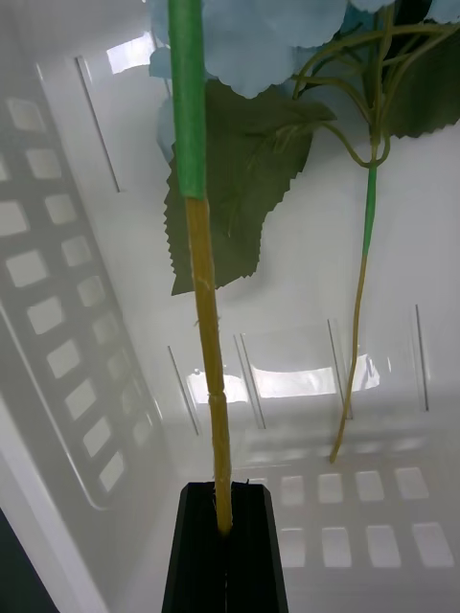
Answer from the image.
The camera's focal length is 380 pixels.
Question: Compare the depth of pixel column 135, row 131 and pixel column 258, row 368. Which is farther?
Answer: pixel column 258, row 368

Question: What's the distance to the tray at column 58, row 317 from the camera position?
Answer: 20.2 cm

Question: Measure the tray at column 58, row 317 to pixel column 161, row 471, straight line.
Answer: 13.9 cm

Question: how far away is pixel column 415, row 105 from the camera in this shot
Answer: 17.8 cm

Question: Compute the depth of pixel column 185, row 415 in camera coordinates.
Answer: 27.4 cm

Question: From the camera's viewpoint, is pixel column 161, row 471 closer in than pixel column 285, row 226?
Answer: no

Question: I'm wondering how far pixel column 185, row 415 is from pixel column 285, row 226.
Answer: 15.2 cm

